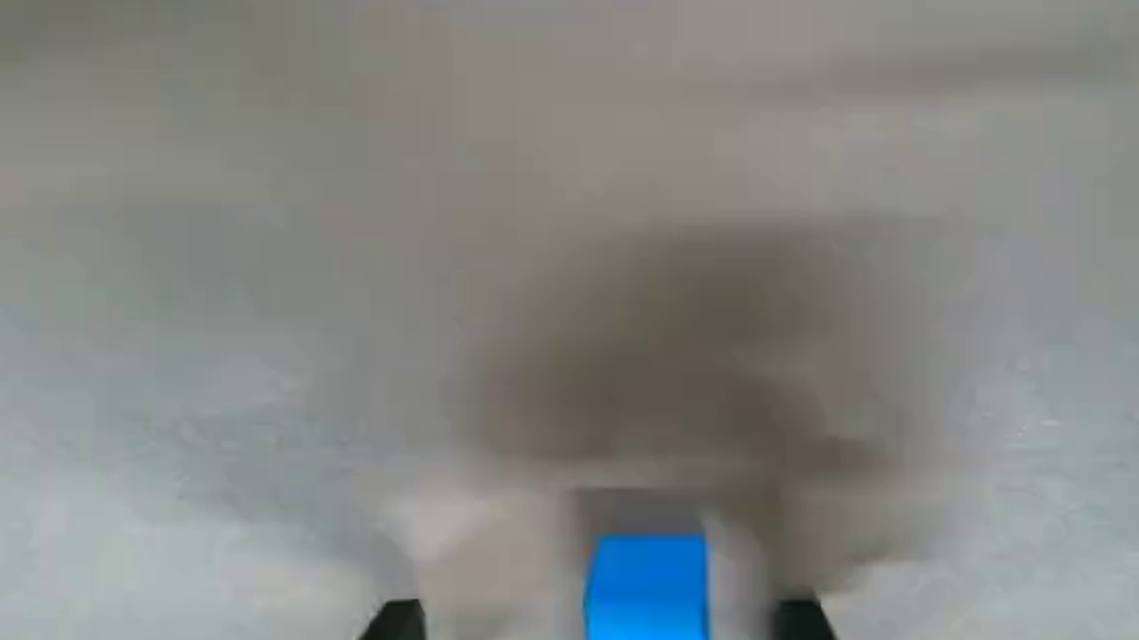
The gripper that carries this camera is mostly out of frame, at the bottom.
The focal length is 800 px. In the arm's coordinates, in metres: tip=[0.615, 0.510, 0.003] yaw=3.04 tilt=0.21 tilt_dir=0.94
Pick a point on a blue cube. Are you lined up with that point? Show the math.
Blue cube: at (651, 636)
Spot straight below the gripper: (607, 618)
Gap right in the image ~ 0.012 m
Gap up in the image ~ 0.018 m, ignoring height (the point only appears below the landing spot because of the viewpoint)
Image right, in the arm's axes = (cos(yaw), sin(yaw)) = (cos(3.04), sin(3.04)) = (-0.995, 0.101)
Image up, in the arm's axes = (-sin(yaw), cos(yaw)) = (-0.101, -0.995)
Move = gap right * image right + gap up * image up = 0.012 * (-0.995, 0.101) + 0.018 * (-0.101, -0.995) = (-0.014, -0.017) m
Goal = tip + move = (0.615, 0.510) + (-0.014, -0.017) = (0.601, 0.493) m
Distance to move = sqrt((-0.014)**2 + (-0.017)**2) = 0.022 m
Lined up (within 0.02 m)? 0.022 >= 0.02, so no
